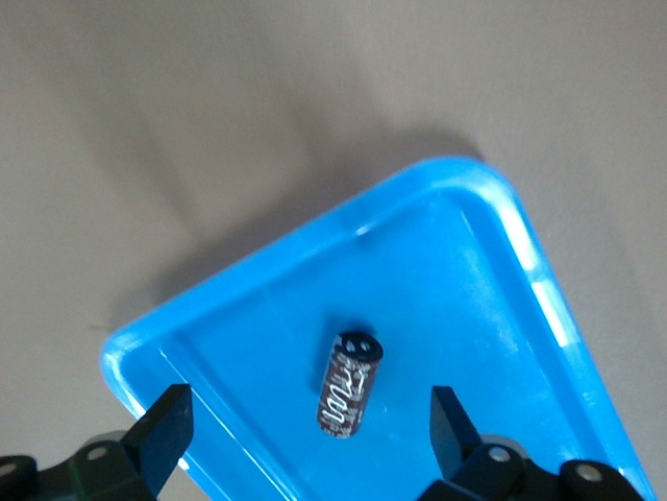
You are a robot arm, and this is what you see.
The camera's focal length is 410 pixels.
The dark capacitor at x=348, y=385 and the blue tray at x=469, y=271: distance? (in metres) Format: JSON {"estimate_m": 0.095}
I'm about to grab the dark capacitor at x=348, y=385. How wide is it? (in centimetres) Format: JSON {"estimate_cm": 2.8}
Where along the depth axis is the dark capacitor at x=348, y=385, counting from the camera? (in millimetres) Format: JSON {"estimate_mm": 234}
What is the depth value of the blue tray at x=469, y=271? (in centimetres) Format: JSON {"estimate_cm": 22.7}
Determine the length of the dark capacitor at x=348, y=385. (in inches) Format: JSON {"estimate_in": 2.7}
